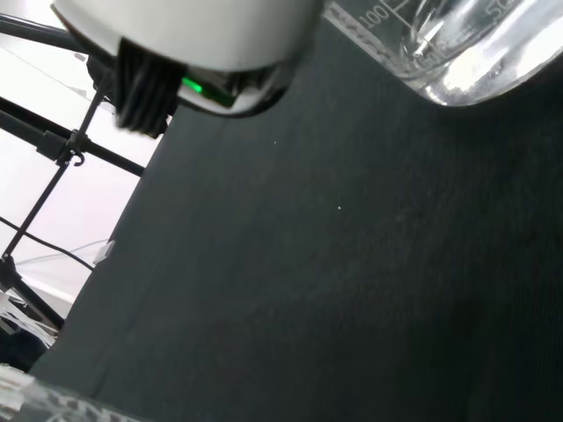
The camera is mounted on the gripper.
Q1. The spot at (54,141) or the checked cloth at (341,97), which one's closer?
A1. Can't see any checked cloth.

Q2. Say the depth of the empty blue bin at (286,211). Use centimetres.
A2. Not in the image.

